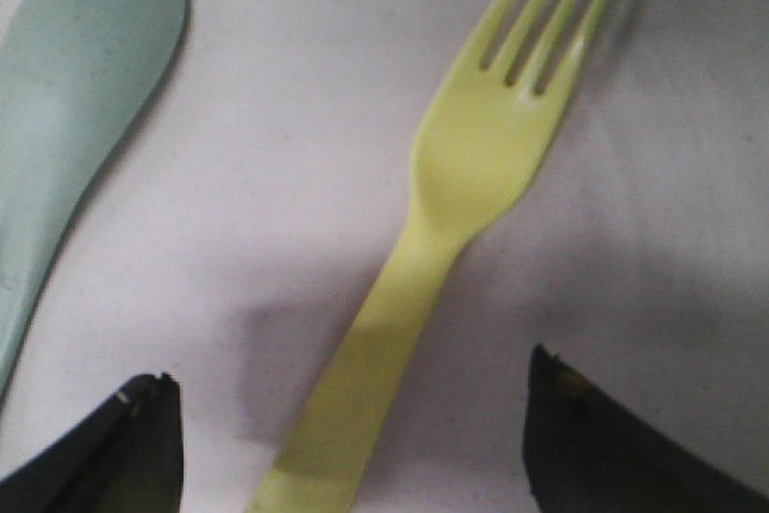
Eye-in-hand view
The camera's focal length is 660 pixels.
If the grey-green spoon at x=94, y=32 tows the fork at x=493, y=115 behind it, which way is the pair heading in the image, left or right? left
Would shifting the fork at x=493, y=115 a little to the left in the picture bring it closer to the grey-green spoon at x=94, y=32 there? yes
